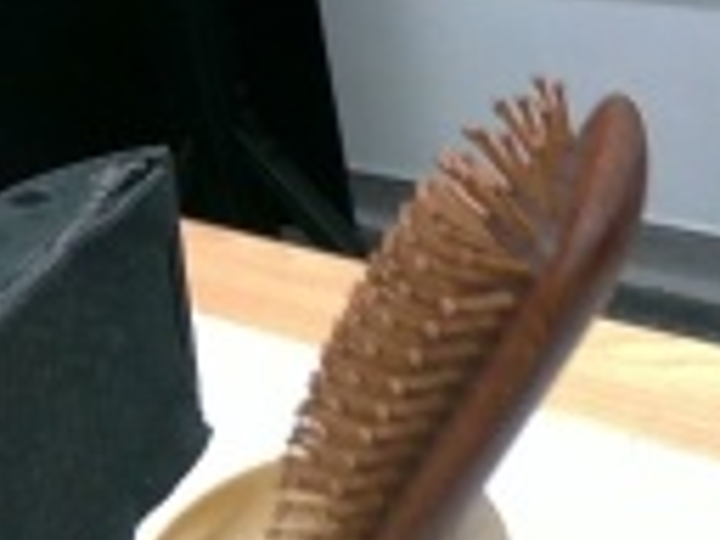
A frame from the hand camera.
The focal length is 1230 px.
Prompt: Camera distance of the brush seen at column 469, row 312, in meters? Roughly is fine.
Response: I'd estimate 0.23m.

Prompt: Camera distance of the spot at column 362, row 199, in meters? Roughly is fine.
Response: I'd estimate 1.99m.

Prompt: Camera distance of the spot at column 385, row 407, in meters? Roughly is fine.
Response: I'd estimate 0.24m.

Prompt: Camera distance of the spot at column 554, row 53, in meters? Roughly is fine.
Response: I'd estimate 1.66m.

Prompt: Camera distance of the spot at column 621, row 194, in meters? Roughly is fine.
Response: I'd estimate 0.23m.

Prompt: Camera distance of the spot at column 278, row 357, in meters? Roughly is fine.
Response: I'd estimate 0.59m.

